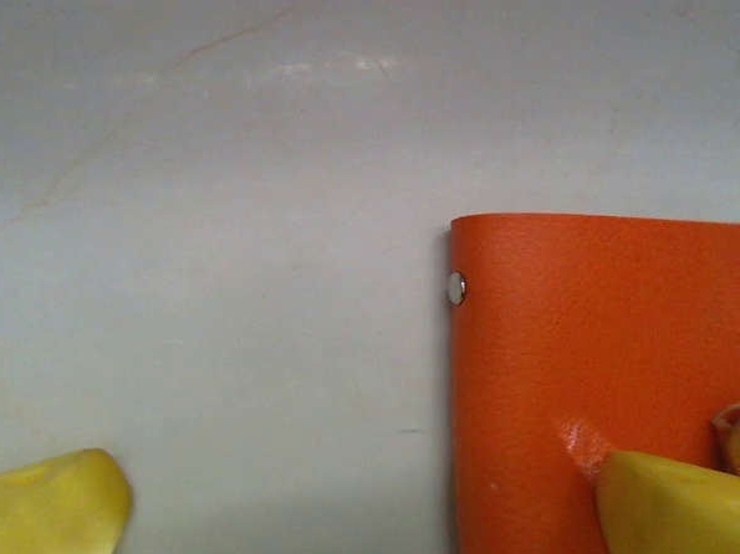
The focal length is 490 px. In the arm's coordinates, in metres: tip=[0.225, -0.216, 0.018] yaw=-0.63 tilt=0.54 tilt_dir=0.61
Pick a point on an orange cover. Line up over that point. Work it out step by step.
Orange cover: pixel (578, 336)
Spot straight below the gripper: (346, 471)
Error right in the picture ≈ 0.047 m
Error up in the picture ≈ 0.027 m
Picture right, in the arm's axes = (cos(yaw), sin(yaw)) = (cos(-0.63), sin(-0.63)) = (0.808, -0.589)
Picture up, in the arm's axes = (-sin(yaw), cos(yaw)) = (0.589, 0.808)
Move = error right × picture right + error up × picture up = 0.047 × (0.808, -0.589) + 0.027 × (0.589, 0.808) = (0.054, -0.006) m
Target = tip + move = (0.225, -0.216) + (0.054, -0.006) = (0.279, -0.222) m
Distance to move = √(0.054² + (-0.006)²) = 0.054 m
Lined up to begin with (within 0.02 m)? 0.054 ≥ 0.02, so no
